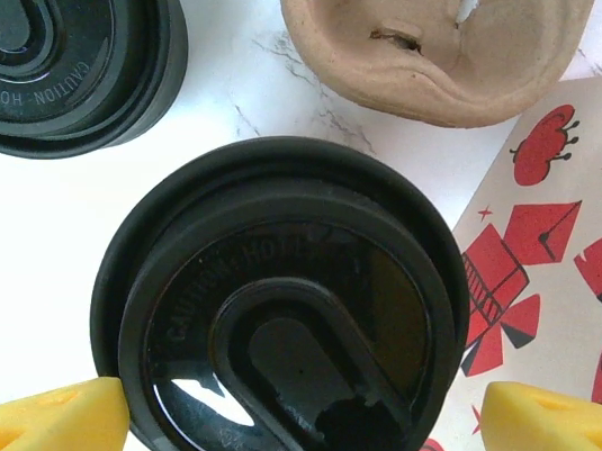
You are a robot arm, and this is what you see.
Q: If the camera moved only as far as the black lid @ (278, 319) is away, would it still fall short of the brown cup carrier?
a: yes
b: no
A: a: yes
Q: A speaker who always confuses left and right asks for 'the right one' of the brown cup carrier and the black lid in this picture. Which do they actually want, the black lid or the brown cup carrier?
a: the black lid
b: the brown cup carrier
A: a: the black lid
Q: Would the black lid have to move leftward in the image to sit directly above or below the brown cup carrier?
a: yes
b: no
A: b: no
Q: In pixel coordinates where y counts downward from the top row, which of the brown cup carrier or the black lid has the larger y value?
a: the black lid
b: the brown cup carrier
A: a: the black lid
